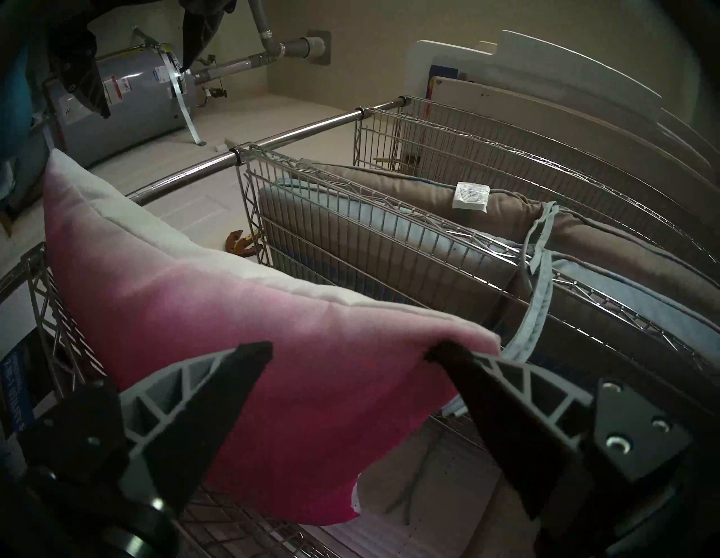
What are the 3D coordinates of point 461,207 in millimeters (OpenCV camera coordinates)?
(159, -101, 403)

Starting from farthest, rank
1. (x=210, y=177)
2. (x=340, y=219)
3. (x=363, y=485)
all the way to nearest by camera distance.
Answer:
1. (x=210, y=177)
2. (x=363, y=485)
3. (x=340, y=219)

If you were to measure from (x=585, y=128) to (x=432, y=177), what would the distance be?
46.8cm

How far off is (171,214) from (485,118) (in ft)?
4.494

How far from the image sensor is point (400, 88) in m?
1.961

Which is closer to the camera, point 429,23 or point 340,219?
point 340,219

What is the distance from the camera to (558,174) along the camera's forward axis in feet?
1.701

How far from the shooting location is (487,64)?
0.698 metres

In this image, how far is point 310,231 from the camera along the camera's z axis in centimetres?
50.4

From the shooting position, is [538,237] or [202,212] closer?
[538,237]

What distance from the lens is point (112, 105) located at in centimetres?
128.0

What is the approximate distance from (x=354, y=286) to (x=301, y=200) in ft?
0.601

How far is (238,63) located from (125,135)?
1.039 meters

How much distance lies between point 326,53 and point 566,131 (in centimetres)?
228.7

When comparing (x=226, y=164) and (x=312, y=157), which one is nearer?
(x=226, y=164)

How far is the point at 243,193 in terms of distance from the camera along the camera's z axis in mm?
532

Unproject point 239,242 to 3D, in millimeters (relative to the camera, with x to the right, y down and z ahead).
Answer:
(-451, -123, 1032)

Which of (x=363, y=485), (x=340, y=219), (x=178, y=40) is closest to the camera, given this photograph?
(x=340, y=219)

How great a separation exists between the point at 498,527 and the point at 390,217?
28.03 inches

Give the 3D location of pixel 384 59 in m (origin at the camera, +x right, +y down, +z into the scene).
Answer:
(0.219, -1.633, 1.896)

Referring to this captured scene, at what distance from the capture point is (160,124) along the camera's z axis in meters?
1.682

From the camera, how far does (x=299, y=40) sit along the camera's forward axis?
76.93 inches

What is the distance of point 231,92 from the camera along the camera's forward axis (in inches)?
93.02
